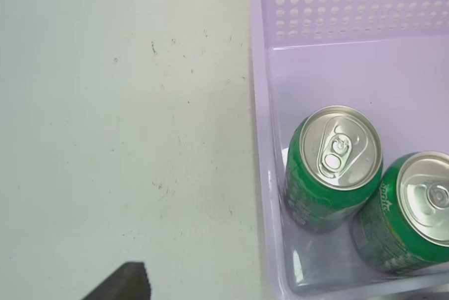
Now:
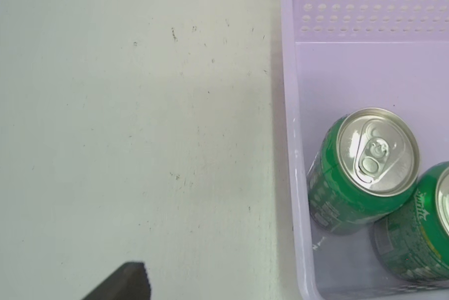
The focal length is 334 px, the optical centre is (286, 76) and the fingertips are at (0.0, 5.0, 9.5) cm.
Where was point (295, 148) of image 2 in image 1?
[267, 150]
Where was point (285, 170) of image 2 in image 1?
[258, 172]
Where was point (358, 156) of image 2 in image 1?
[321, 153]
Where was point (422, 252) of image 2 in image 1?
[389, 242]
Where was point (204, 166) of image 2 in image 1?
[186, 174]
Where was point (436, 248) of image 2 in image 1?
[400, 237]
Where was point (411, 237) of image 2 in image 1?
[379, 229]
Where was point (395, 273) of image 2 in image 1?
[373, 266]
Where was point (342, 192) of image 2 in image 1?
[309, 189]
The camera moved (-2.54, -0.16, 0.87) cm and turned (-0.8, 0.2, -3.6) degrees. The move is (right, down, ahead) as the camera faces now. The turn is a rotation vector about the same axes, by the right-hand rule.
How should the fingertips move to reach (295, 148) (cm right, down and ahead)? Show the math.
Match in image 1: (267, 150)
Lens distortion: small
Corrected for the turn = (267, 150) rotated by (0.8, -0.2, 3.6) degrees = (261, 144)
Shift in x = 261 - 295 = -34 px
Pixels from centre = 261 - 286 = -25 px
Depth = (focal length * move right - pixels from centre * move ahead) / shift = (334 * (-2.54) - (-25) * 0.87) / (-34) = (-848.36 - (-21.75)) / (-34) = -826.61 / (-34) = 24.3 cm
Right of the camera: about 0.6 cm
Down from the camera: about 4.9 cm
Offset = (right, down, depth) - fingertips = (0.6, 4.9, 24.3) - (0.0, 5.0, 9.5) = (0.6, -0.1, 14.8) cm
Between the fingers? no
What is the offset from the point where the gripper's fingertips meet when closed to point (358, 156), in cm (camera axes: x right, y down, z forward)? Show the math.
Match in image 1: (321, 153)
Lens distortion: small
Corrected for the turn = (321, 153) rotated by (0.8, -0.2, 3.6) degrees = (315, 150)
Shift in x = 315 - 358 = -43 px
Pixels from centre = 315 - 286 = 29 px
Depth = (focal length * move right - pixels from centre * move ahead) / shift = (334 * (-2.54) - 29 * 0.87) / (-43) = (-848.36 - 25.23) / (-43) = -873.59 / (-43) = 20.3 cm
Right of the camera: about 4.3 cm
Down from the camera: about 4.5 cm
Offset = (right, down, depth) - fingertips = (4.3, 4.5, 20.3) - (0.0, 5.0, 9.5) = (4.3, -0.5, 10.8) cm
Between the fingers? no
